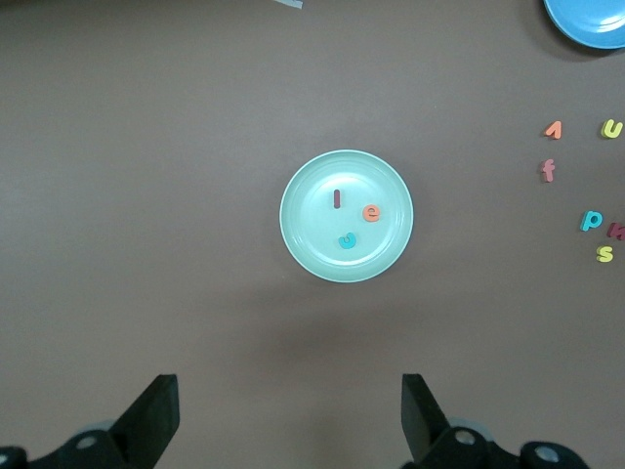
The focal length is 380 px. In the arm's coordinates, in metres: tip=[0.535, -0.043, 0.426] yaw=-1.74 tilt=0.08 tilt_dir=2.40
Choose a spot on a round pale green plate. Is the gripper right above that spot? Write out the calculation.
Round pale green plate: pixel (313, 227)
Going straight down, the gripper lands at: (320, 236)
Offset right in the image ≈ -0.011 m
Offset up in the image ≈ 0.014 m
Image right, in the arm's axes = (cos(yaw), sin(yaw)) = (cos(-1.74), sin(-1.74)) = (-0.168, -0.986)
Image up, in the arm's axes = (-sin(yaw), cos(yaw)) = (0.986, -0.168)
Move = offset right × image right + offset up × image up = -0.011 × (-0.168, -0.986) + 0.014 × (0.986, -0.168) = (0.016, 0.008) m
New position = tip + move = (0.535, -0.043) + (0.016, 0.008) = (0.551, -0.035) m
Distance to move = √(0.016² + 0.008²) = 0.018 m
Lined up (within 0.02 m)? 0.018 < 0.02, so yes
